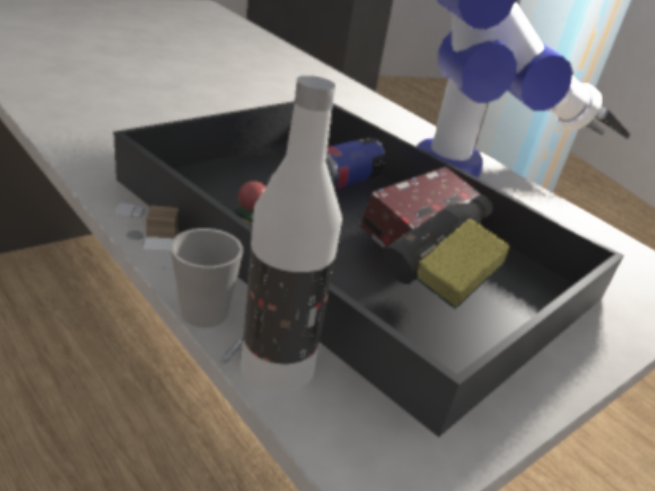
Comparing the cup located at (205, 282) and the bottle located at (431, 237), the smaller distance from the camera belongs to the cup.
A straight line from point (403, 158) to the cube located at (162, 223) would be 16.8 inches long.
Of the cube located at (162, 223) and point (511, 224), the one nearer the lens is the cube located at (162, 223).
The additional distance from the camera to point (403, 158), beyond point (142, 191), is 6.1 inches.
